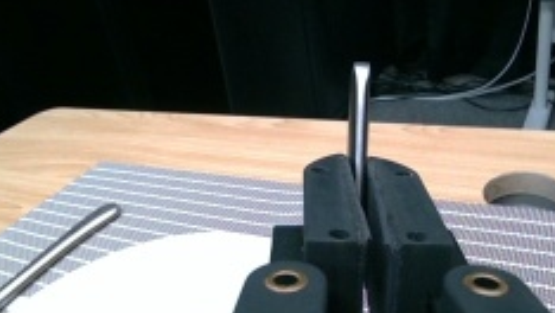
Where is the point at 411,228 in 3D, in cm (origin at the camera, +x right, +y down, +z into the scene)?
(2.0, 1.1, 7.7)

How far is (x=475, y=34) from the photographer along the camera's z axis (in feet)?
5.988

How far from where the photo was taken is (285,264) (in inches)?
2.89

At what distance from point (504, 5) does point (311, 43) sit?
73.9 centimetres

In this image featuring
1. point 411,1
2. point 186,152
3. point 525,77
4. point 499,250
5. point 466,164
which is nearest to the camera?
point 499,250

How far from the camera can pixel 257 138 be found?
0.453 metres

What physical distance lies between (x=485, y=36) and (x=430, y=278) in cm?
193.4

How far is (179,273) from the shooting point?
11.83 inches

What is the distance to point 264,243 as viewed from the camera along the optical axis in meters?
0.294

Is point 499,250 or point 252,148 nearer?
point 499,250

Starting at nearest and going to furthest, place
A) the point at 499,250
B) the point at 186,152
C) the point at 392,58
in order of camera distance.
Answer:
the point at 499,250, the point at 186,152, the point at 392,58

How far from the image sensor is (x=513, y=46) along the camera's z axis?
176.6 cm

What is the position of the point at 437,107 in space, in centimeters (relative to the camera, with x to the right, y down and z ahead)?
(56.9, -17.2, 179.4)

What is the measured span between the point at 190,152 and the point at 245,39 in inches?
42.75

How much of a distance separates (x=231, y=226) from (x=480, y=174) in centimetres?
17.1

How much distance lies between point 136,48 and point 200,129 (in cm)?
108.7

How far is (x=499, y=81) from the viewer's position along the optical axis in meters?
1.809

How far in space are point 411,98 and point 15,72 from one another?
50.96 inches

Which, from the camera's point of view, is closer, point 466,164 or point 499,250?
point 499,250

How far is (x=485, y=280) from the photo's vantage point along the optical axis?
6.9 centimetres

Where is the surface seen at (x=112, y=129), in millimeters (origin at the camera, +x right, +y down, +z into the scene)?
(-168, -28, 542)

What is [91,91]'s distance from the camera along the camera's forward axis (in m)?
1.485

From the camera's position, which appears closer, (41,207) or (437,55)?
(41,207)
